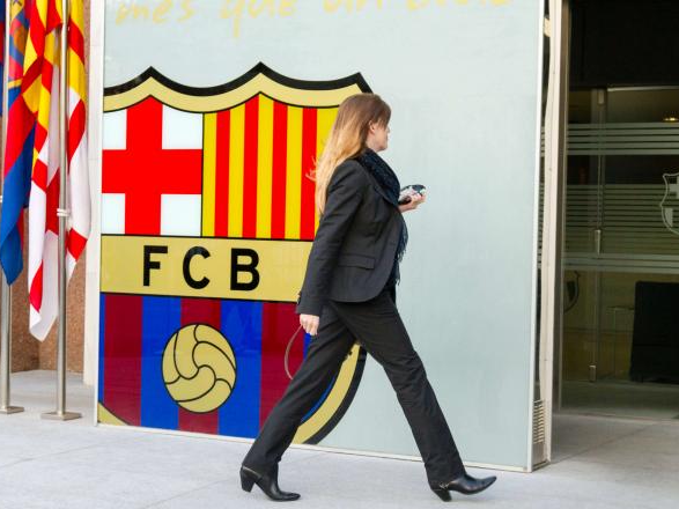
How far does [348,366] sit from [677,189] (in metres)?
2.97

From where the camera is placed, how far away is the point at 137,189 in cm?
743

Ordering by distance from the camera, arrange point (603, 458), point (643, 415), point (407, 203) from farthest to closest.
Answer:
point (643, 415) > point (603, 458) > point (407, 203)

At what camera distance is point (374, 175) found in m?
5.71

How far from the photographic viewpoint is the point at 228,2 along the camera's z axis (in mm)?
7181

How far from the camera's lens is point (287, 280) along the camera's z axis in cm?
698

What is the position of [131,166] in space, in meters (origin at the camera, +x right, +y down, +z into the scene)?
(-1.25, -0.53, 7.45)

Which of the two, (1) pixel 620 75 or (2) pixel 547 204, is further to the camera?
(1) pixel 620 75

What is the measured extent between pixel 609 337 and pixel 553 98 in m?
2.97

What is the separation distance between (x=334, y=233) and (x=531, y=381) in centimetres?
147

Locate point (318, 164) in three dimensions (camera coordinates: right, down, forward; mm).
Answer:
(-98, -423, 5853)

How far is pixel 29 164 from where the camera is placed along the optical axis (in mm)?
8032

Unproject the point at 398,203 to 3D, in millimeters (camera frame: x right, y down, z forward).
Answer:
(276, -241, 5807)

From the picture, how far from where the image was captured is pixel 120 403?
751 centimetres

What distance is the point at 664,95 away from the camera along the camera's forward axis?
8.56 metres

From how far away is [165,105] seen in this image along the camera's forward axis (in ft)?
24.1

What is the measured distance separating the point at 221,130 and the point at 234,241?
65 centimetres

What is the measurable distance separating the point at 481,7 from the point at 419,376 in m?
2.05

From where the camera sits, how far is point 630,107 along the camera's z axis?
8.65m

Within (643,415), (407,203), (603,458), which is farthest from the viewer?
(643,415)

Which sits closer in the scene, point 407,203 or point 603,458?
point 407,203

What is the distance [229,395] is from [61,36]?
2.50 m
